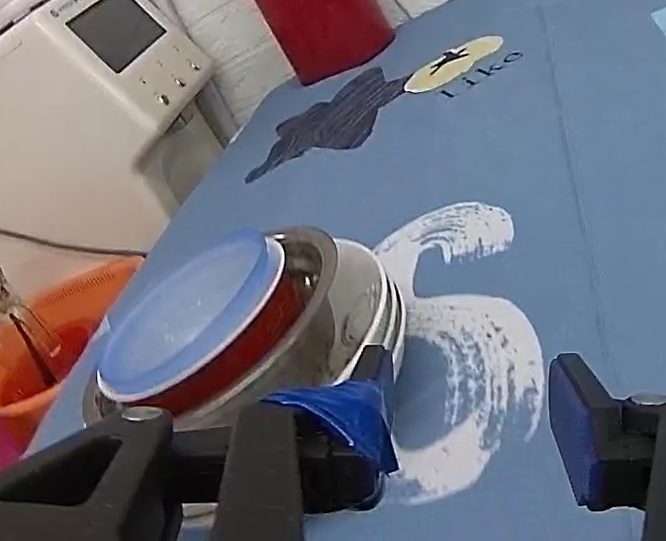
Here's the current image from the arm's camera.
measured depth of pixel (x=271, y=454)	0.08 m
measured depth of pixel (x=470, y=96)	0.60 m
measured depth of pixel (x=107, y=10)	0.92 m
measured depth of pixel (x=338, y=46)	0.88 m
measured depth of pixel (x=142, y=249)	0.98 m
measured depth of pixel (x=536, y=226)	0.39 m
